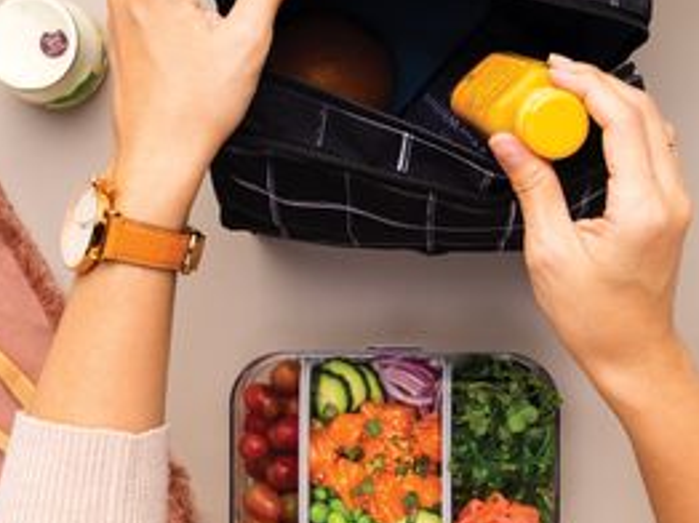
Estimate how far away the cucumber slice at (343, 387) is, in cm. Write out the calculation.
Edge pixels: (334, 358), (334, 416)
Actual size ≈ 4.4 cm
Apparent size = 416 - 358 = 58 px
Focal length ≈ 1140 px
Depth = focal length × actual size / apparent size = 1140 × 4.4 / 58 = 86.5 cm
